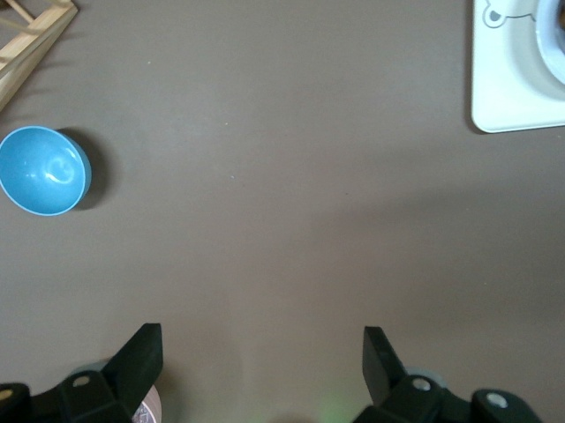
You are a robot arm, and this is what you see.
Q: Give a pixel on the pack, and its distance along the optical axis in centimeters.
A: not found
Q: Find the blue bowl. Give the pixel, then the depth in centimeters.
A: 41,170, 54.7 centimeters
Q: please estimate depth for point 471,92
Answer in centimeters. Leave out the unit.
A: 53.3
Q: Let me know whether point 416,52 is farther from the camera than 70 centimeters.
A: no
